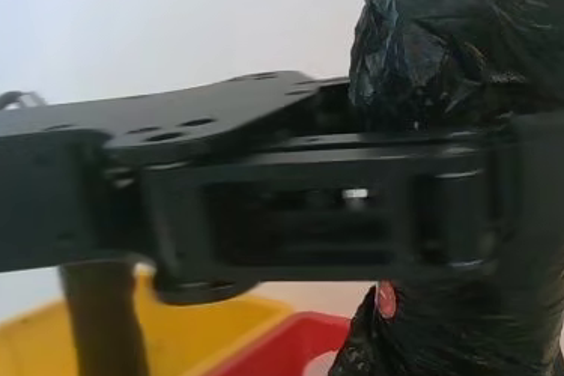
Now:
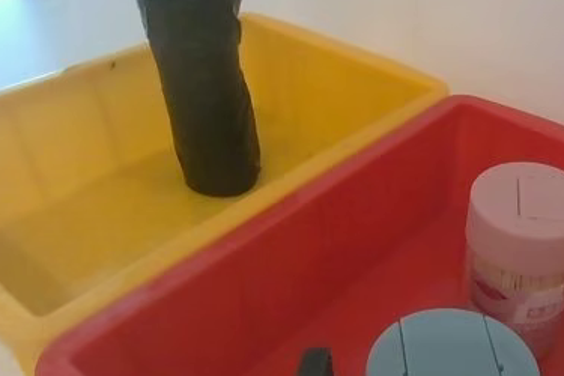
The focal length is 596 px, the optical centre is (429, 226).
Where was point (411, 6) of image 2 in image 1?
hidden
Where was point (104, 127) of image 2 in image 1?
[16, 371]
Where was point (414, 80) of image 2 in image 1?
[267, 306]
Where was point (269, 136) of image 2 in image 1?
[156, 363]
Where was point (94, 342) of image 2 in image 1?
out of view
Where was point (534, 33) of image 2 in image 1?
hidden
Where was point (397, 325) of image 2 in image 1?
out of view
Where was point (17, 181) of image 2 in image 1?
out of view
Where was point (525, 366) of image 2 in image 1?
out of view
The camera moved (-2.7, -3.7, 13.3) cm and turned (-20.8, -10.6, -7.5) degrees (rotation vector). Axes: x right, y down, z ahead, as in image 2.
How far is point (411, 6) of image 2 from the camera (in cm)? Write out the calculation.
In image 1: hidden, so can't triangulate
Depth by eye ≈ 40.1 cm
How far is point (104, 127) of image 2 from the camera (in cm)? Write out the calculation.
In image 1: (16, 371)
Lens distortion: too large to triangulate
Depth by eye ≈ 34.3 cm
